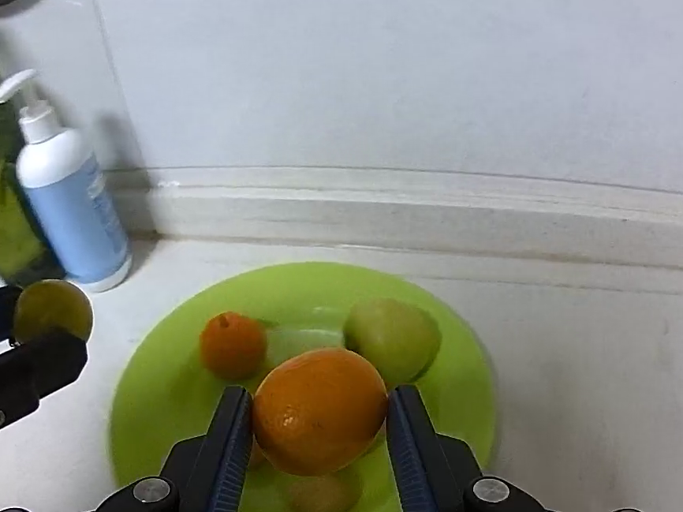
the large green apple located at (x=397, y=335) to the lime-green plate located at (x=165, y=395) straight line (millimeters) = 145
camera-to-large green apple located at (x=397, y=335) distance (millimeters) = 257
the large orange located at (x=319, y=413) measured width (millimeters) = 33
